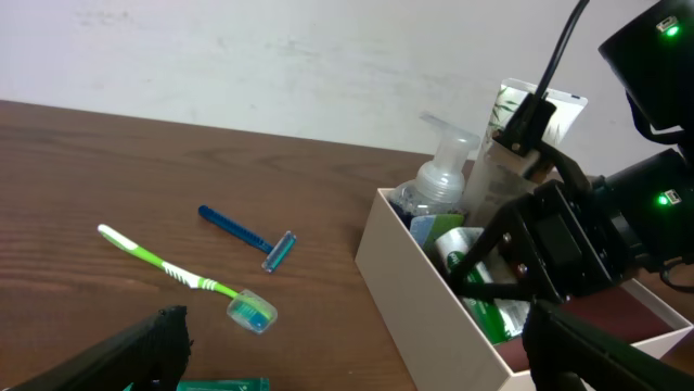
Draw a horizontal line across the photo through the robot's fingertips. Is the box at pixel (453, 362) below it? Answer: Yes.
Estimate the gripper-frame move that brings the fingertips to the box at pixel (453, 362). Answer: Right: 67 mm; down: 122 mm; forward: 85 mm.
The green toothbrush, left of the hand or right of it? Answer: Left.
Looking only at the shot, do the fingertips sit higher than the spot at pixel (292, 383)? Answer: Yes.
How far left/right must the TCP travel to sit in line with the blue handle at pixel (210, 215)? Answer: Left: 150 mm.
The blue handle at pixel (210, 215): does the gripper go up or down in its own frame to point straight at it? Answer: Down.
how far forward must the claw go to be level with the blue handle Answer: 261 mm.
